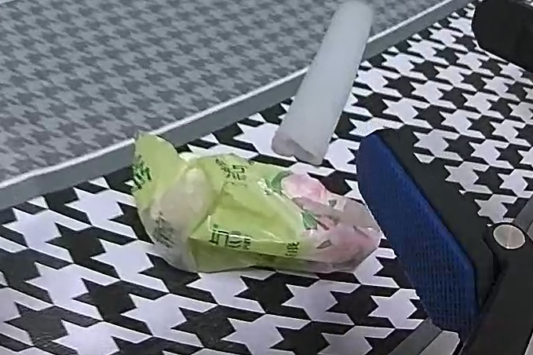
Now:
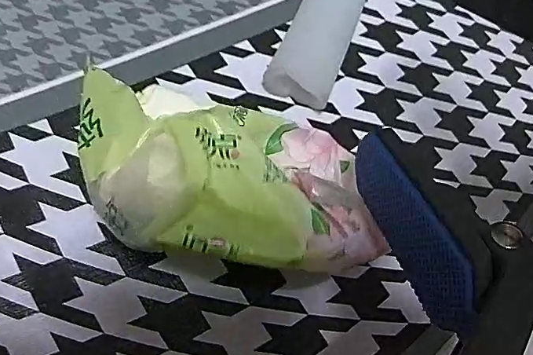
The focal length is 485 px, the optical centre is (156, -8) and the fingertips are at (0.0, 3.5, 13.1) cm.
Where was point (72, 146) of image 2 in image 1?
[125, 197]
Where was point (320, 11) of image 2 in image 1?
[318, 86]
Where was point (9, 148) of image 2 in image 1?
[75, 199]
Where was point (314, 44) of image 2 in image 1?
[312, 113]
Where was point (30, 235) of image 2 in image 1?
[94, 264]
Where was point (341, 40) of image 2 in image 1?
[334, 109]
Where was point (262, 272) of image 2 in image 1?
[274, 289]
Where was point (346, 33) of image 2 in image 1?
[339, 103]
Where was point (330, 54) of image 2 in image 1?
[325, 121]
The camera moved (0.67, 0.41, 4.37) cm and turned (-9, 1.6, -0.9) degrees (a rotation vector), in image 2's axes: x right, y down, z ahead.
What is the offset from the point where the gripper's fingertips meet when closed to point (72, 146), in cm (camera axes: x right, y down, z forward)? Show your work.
In image 1: (125, 197)
Lens distortion: large, but it mostly cancels out here
Corrected for the turn = (125, 197) rotated by (9, -1.6, 0.9) degrees = (111, 112)
Parallax in x = 111 - 72 = 39 px
Pixels from centre = 111 - 156 = -45 px
Depth = (focal length · move right - pixels from centre · move ahead) / parallax = (485 · 0.67 - (-45) · 4.37) / 39 = (324.95 - (-196.65)) / 39 = 521.6 / 39 = 13.4 cm
Right of the camera ≈ -2.4 cm
Down from the camera ≈ 4.5 cm
From the fingertips = (right, down, depth) - fingertips = (-2.4, 4.5, 13.4) - (0.0, 3.5, 13.1) = (-2.4, 1.0, 0.3) cm
Between the fingers? maybe
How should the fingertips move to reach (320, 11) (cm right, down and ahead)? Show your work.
In image 1: (318, 86)
Lens distortion: too large to triangulate
Estimated depth ≈ 16.5 cm
Right of the camera ≈ 5.8 cm
Down from the camera ≈ 0.7 cm
From the fingertips = (right, down, depth) - fingertips = (5.8, 0.7, 16.5) - (0.0, 3.5, 13.1) = (5.8, -2.8, 3.4) cm
Between the fingers? no
